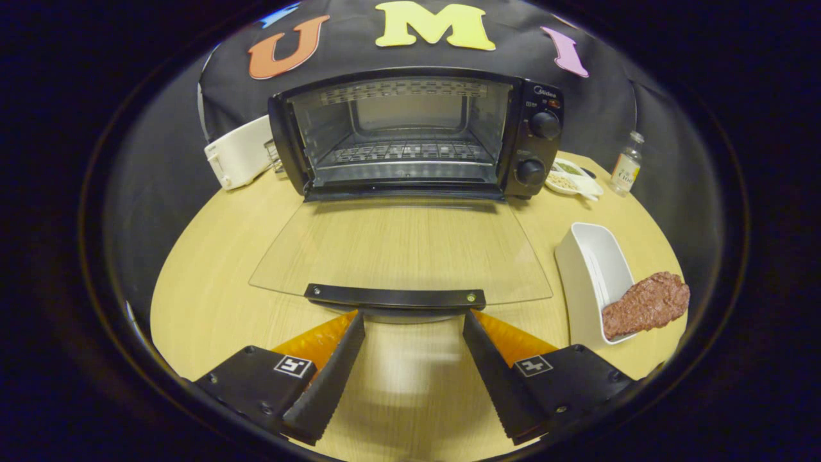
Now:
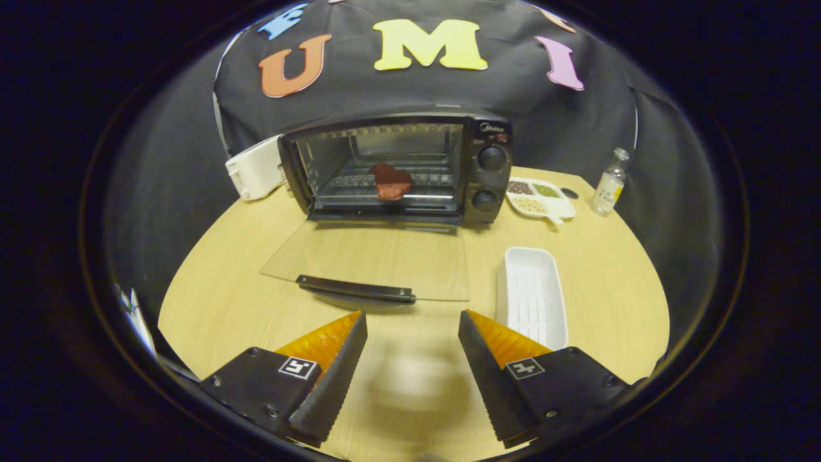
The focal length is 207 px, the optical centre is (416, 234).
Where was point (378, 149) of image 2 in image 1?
[383, 122]
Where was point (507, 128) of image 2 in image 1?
[559, 95]
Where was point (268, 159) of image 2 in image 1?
[254, 137]
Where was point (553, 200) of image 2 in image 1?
[579, 178]
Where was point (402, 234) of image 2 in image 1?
[432, 213]
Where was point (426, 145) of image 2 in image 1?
[440, 119]
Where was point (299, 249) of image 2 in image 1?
[297, 240]
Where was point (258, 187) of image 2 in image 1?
[240, 172]
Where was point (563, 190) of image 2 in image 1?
[582, 169]
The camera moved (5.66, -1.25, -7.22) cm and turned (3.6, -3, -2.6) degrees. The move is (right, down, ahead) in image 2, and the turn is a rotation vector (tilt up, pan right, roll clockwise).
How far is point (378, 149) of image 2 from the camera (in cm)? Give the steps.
Match in image 1: (383, 122)
Lens distortion: too large to triangulate
Depth ≈ 47.1 cm
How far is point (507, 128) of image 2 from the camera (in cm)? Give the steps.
Match in image 1: (559, 95)
Lens distortion: too large to triangulate
Depth ≈ 20.3 cm
